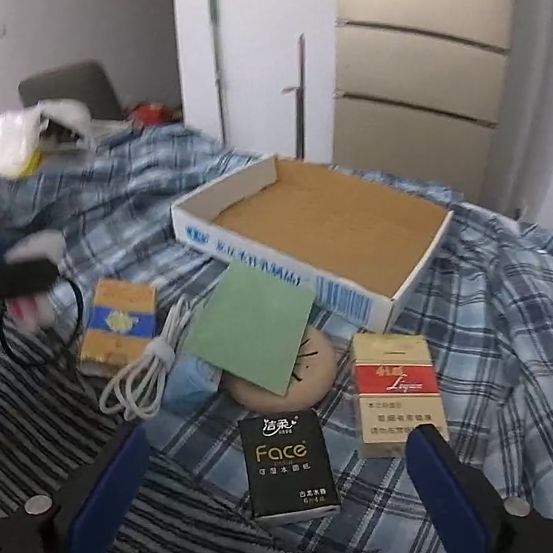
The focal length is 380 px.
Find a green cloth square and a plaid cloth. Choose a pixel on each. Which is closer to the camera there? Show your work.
Green cloth square: pixel (249, 331), depth ≈ 25.2 cm
Plaid cloth: pixel (493, 303), depth ≈ 31.0 cm
Compare the depths: 25.2 < 31.0
Answer: green cloth square
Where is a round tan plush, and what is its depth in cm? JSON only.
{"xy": [314, 373], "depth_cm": 25.3}
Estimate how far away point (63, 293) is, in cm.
34.0
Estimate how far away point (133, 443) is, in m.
0.098
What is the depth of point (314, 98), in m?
1.516
